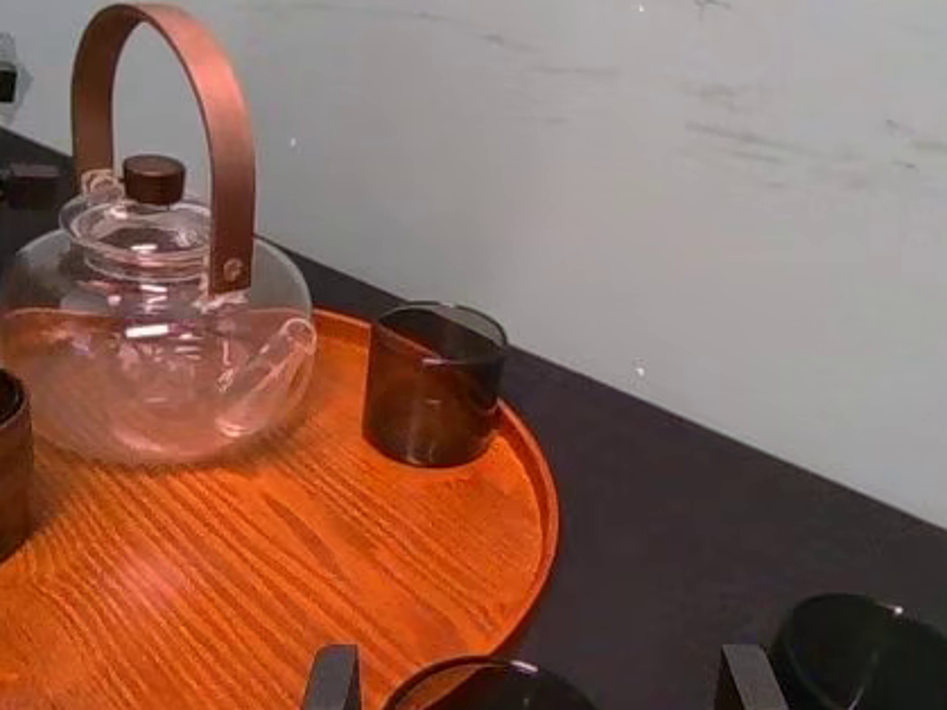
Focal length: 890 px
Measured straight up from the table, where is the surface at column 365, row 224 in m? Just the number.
0.035
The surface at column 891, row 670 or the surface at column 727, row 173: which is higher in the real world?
surface at column 727, row 173
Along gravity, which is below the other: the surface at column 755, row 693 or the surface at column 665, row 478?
surface at column 665, row 478
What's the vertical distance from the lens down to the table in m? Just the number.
0.246
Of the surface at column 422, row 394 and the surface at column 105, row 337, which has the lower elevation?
surface at column 422, row 394
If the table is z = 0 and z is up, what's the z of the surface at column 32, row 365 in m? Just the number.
0.048
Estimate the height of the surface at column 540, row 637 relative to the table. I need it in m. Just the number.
0.000
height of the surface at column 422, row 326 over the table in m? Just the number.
0.057
